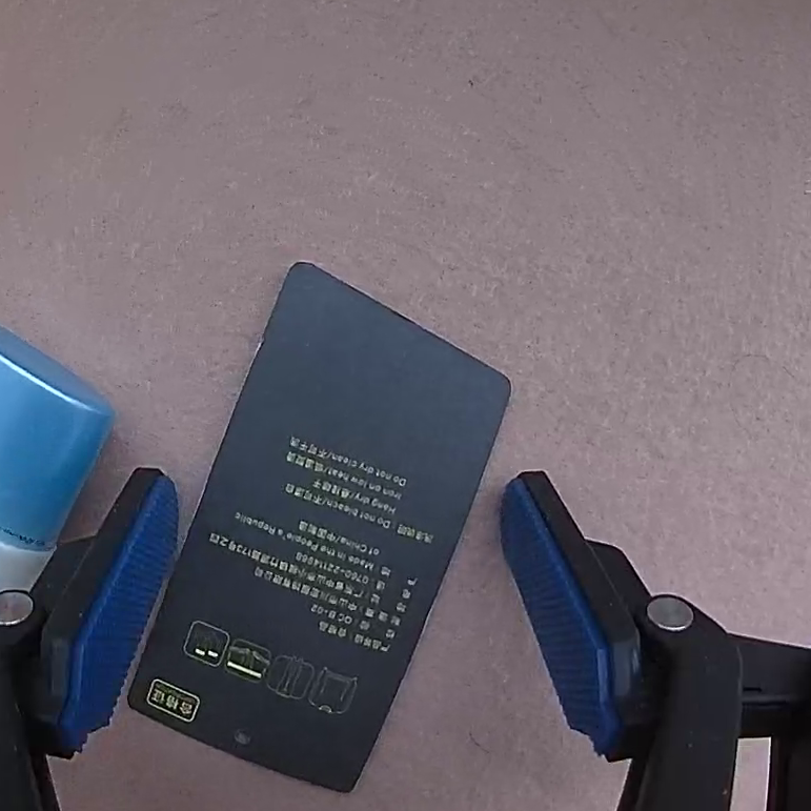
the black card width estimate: 4.8 centimetres
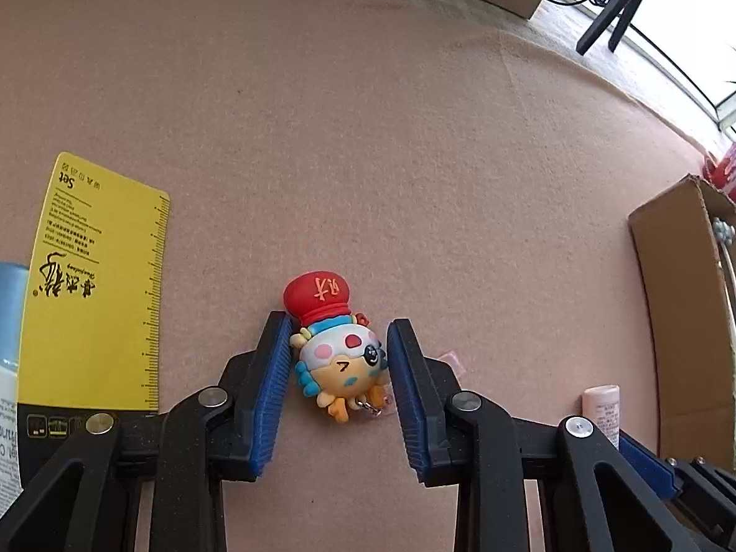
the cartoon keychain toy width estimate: 2.4 centimetres
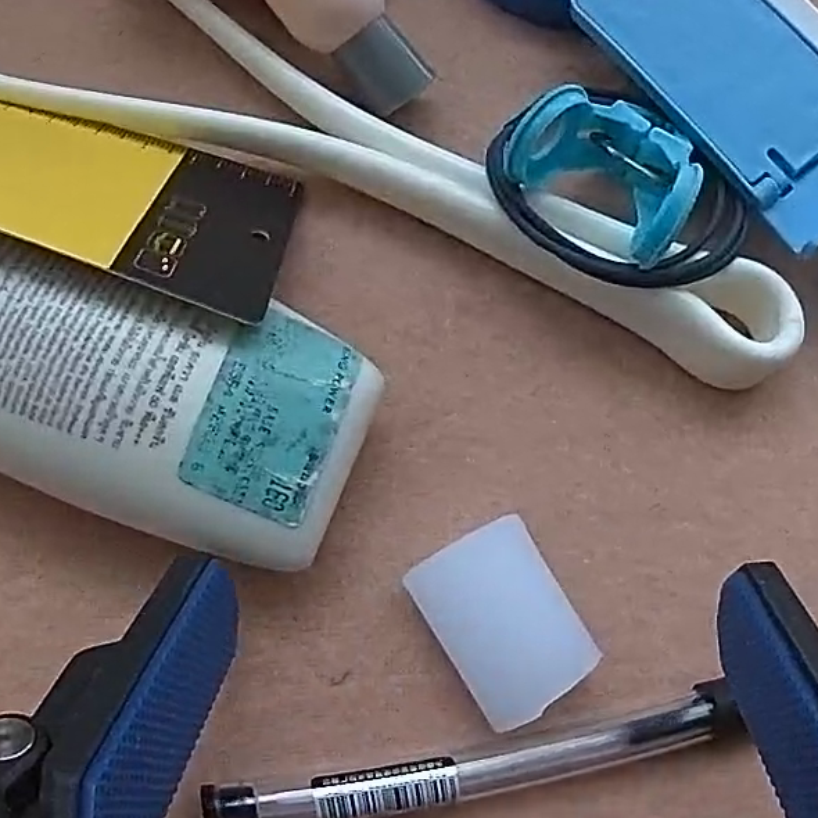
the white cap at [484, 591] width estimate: 2.1 centimetres
